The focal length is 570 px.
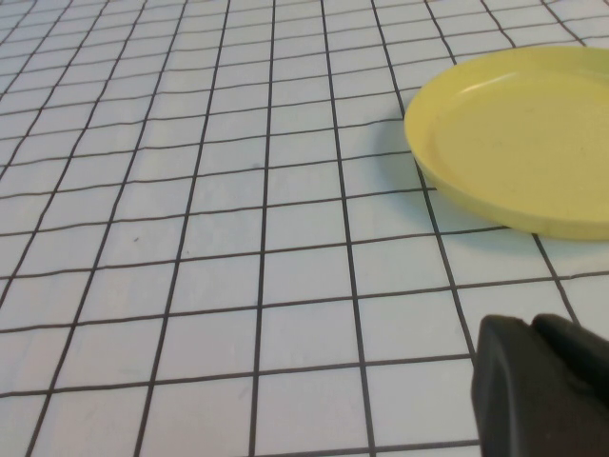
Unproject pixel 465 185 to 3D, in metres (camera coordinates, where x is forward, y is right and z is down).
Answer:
(0.332, 0.095, -0.030)

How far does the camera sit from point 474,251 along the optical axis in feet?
0.972

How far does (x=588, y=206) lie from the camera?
304 mm

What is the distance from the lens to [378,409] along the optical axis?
241 mm

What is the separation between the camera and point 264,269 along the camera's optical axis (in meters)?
0.313

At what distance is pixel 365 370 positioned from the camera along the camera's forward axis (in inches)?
10.06

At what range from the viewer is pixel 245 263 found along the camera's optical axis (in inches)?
12.54

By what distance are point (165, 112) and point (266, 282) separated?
0.700ft

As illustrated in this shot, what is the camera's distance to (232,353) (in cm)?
27.5

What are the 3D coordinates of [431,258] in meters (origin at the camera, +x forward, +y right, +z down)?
(0.298, 0.068, 0.011)

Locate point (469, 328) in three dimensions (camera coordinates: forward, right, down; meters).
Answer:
(0.263, 0.077, 0.042)

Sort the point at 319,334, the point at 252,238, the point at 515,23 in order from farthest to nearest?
1. the point at 515,23
2. the point at 252,238
3. the point at 319,334

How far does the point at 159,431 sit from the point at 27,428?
0.063 meters

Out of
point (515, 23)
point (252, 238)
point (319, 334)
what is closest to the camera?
point (319, 334)

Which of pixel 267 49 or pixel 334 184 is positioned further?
pixel 267 49

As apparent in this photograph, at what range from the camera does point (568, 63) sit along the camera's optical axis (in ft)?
1.296

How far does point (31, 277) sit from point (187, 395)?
0.136m

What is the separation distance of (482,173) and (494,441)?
25.8 cm

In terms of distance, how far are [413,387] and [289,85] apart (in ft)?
0.947

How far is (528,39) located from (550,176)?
17.9cm

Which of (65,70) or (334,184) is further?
(65,70)

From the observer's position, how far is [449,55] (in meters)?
0.456

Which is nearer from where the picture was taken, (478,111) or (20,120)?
(478,111)
